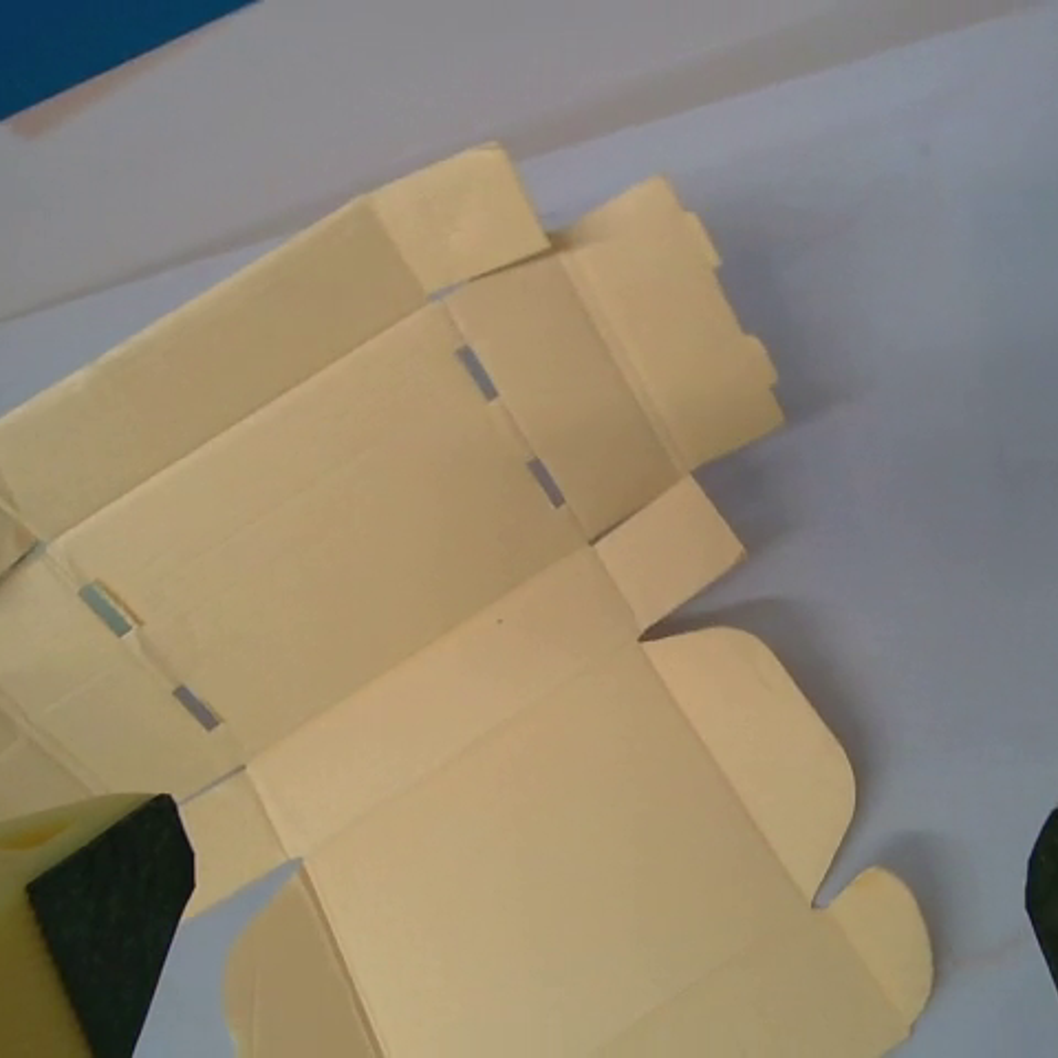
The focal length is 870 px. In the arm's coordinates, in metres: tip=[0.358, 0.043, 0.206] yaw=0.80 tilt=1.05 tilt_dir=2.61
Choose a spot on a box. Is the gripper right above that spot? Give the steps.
Box: pixel (336, 530)
Where the gripper would land: (859, 963)
Error right in the picture ≈ -0.137 m
Error up in the picture ≈ 0.126 m
Picture right, in the arm's axes = (cos(yaw), sin(yaw)) = (cos(0.80), sin(0.80)) = (0.697, 0.717)
Picture up, in the arm's axes = (-sin(yaw), cos(yaw)) = (-0.717, 0.697)
Move = error right × picture right + error up × picture up = -0.137 × (0.697, 0.717) + 0.126 × (-0.717, 0.697) = (-0.186, -0.010) m
Target = tip + move = (0.358, 0.043) + (-0.186, -0.010) = (0.172, 0.033) m
Distance to move = √((-0.186)² + (-0.010)²) = 0.186 m
Lined up (within 0.02 m)? 0.186 ≥ 0.02, so no
